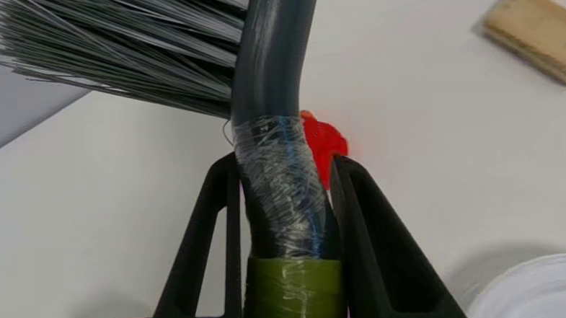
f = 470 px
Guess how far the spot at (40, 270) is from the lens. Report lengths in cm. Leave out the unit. 41.4
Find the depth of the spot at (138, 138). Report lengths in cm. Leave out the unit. 40.7
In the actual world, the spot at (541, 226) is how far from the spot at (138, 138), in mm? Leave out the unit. 312
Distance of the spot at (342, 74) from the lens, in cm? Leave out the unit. 34.4
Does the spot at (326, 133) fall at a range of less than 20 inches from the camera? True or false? true
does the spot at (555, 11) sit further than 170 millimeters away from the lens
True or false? true
